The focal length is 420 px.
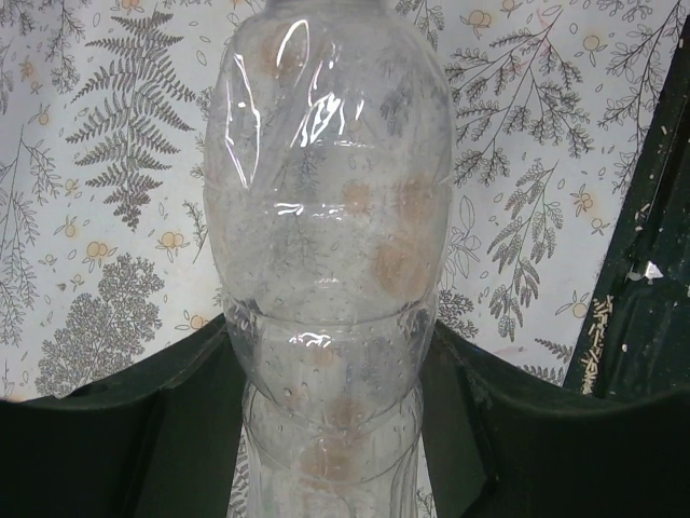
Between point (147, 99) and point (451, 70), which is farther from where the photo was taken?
point (147, 99)

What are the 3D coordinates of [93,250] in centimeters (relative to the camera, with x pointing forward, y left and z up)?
(30.2, 17.5, 0.9)

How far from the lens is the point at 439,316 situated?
260mm

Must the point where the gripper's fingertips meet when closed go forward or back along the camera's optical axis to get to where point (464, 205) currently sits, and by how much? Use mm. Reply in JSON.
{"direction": "forward", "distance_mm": 110}

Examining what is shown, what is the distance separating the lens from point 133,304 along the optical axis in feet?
0.970

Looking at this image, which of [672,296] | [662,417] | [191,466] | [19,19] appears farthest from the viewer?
[19,19]

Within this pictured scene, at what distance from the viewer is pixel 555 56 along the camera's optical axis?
0.830 ft

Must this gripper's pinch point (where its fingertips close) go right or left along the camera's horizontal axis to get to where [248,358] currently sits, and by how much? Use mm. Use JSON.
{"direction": "left", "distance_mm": 19}

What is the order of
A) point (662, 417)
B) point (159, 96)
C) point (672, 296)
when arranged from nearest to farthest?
point (662, 417) < point (672, 296) < point (159, 96)

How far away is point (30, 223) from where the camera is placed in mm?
312

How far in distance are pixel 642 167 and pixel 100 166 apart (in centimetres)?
35.5

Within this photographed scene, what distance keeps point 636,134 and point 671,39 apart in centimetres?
5.7

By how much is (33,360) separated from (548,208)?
0.369 metres

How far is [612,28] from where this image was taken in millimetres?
248

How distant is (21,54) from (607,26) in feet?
1.339

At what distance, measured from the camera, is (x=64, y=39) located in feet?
1.024

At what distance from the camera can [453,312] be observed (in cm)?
25.9

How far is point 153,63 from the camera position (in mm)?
299

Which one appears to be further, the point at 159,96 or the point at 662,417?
the point at 159,96

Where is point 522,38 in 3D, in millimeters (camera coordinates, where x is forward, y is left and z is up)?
(257, -114, 138)

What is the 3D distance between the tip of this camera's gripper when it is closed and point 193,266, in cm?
17.0

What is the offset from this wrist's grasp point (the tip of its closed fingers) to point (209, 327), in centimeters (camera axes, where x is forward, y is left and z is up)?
(-3.2, 3.4, 0.0)

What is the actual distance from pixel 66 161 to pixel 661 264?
40.2 cm

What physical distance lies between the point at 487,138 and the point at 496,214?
4.7cm

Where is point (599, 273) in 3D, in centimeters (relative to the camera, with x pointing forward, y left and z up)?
(24.6, -15.5, -0.6)

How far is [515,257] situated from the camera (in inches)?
9.98
